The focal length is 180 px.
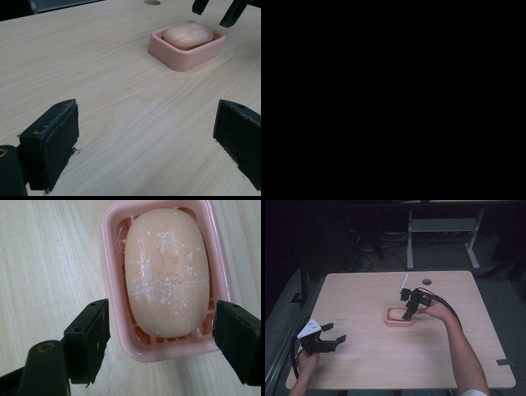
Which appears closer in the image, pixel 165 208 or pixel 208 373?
pixel 165 208

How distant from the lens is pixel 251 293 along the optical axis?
5.86 inches

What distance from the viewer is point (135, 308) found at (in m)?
0.124

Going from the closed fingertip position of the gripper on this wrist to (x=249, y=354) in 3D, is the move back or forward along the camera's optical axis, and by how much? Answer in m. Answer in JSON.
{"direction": "back", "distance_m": 0.046}

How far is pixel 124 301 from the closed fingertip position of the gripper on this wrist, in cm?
2.9

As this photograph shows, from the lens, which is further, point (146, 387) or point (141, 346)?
point (146, 387)

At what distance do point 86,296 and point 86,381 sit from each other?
0.106 m

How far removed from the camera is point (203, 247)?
0.118m

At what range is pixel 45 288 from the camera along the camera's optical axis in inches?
6.78

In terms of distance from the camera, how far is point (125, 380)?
160 mm

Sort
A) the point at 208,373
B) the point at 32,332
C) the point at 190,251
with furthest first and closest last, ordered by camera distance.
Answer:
the point at 32,332 > the point at 208,373 > the point at 190,251

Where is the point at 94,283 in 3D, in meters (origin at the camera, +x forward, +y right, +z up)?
(0.166, -0.032, 0.013)

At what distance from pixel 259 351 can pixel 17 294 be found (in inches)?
7.61

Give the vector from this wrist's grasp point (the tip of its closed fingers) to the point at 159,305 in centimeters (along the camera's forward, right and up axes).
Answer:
(0.3, 0.1, 0.1)

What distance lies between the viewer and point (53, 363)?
5.9 cm

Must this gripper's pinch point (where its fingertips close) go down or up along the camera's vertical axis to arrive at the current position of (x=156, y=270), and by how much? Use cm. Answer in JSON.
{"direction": "up", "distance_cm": 2.5}

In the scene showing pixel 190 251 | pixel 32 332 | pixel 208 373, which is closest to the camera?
pixel 190 251

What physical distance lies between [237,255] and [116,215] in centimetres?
11.0

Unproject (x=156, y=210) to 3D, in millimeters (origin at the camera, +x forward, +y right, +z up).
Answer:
(124, 18, 62)

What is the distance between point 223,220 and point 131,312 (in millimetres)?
118

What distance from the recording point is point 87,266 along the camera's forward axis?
0.168m

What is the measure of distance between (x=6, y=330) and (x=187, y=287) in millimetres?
171

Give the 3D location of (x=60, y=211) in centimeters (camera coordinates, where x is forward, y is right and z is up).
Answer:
(17.3, -6.7, 8.2)

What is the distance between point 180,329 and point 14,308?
6.10 inches

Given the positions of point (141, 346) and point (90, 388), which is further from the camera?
point (90, 388)

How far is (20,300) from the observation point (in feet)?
0.574

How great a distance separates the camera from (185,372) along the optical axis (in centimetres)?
15.4
